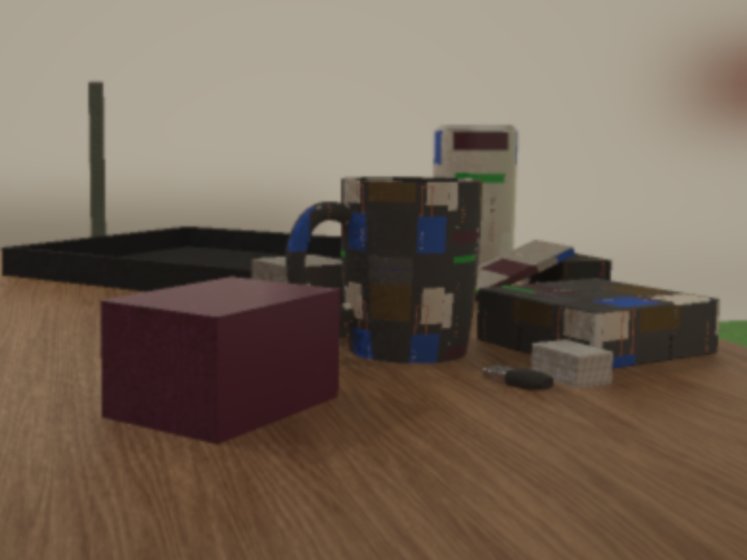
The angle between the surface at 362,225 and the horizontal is 89 degrees.
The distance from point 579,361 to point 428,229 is 9.3 cm.
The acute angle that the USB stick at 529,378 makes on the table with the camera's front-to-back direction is 49 degrees.
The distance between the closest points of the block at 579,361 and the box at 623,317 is 0.7 cm.
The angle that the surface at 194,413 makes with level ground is 90 degrees.
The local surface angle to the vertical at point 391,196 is 0 degrees.
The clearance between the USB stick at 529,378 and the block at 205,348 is 7.3 cm.
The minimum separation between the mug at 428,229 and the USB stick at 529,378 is 3.6 cm.
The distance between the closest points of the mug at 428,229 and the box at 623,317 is 1.6 cm.
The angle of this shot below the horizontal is 8 degrees.
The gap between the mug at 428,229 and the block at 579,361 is 4.0 cm.
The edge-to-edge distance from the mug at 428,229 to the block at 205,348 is 4.2 cm.
